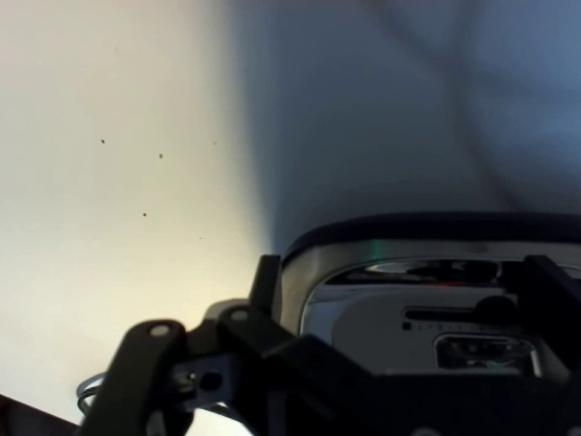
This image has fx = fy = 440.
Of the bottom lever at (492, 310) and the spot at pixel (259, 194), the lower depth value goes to the bottom lever at (492, 310).
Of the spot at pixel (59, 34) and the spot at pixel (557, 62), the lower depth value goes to the spot at pixel (557, 62).
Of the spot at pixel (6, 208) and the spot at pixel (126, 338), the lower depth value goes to the spot at pixel (126, 338).
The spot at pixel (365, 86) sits 16.0 cm from the camera.
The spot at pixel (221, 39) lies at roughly 15.7 cm from the camera.
